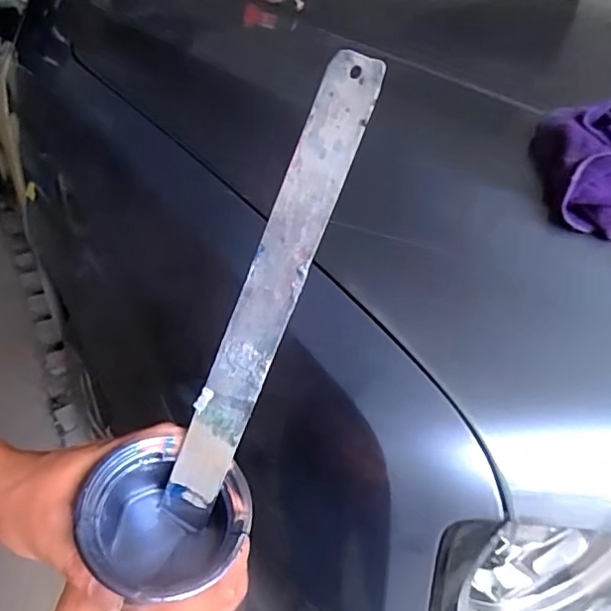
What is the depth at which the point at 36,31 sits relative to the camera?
3.384 ft

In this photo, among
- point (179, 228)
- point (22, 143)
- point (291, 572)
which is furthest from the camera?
point (22, 143)

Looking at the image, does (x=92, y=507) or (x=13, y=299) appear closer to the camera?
(x=92, y=507)

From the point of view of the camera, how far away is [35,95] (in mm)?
1038

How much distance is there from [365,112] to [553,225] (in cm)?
22.4

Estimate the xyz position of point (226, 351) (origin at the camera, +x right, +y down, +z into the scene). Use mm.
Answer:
(-46, 27, 330)

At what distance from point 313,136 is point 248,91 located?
349mm

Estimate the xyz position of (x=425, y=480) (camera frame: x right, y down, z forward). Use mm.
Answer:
(79, 116, 386)

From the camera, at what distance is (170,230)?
73.1 centimetres

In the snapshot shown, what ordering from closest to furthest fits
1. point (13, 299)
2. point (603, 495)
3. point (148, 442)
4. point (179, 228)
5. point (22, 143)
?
point (148, 442)
point (603, 495)
point (179, 228)
point (22, 143)
point (13, 299)

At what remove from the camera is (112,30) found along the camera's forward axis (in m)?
0.86

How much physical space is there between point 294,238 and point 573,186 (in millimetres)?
244

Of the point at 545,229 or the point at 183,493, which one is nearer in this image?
the point at 183,493

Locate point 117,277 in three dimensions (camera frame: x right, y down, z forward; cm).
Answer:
(-25.4, -3.8, 74.9)

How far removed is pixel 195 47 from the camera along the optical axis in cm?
68.6

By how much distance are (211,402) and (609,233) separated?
32.3 cm

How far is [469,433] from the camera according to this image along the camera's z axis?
381 mm

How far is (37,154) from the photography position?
1.12 meters

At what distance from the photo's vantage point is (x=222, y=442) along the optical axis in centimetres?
33.3

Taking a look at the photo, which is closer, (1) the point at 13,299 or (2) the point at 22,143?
(2) the point at 22,143

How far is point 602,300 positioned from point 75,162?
924 millimetres

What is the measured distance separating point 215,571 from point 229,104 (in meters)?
0.51

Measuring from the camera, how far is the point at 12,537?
12.11 inches
